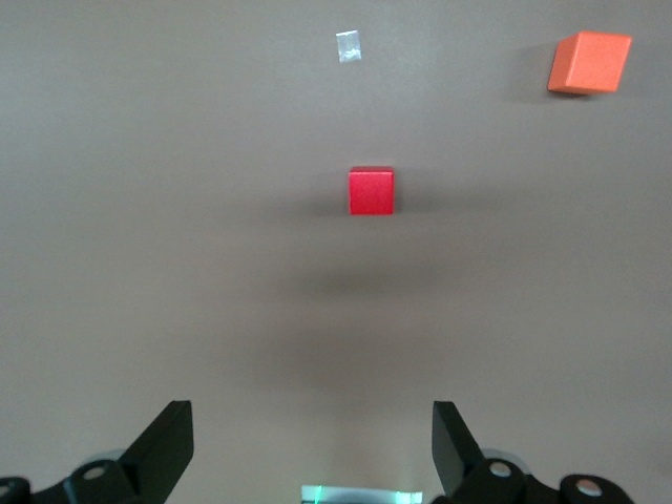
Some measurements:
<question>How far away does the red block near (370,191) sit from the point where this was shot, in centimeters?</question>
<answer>45</answer>
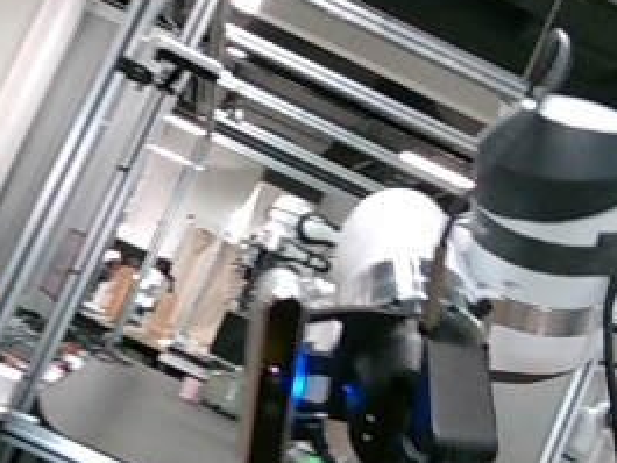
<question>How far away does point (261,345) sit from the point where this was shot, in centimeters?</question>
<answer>46</answer>
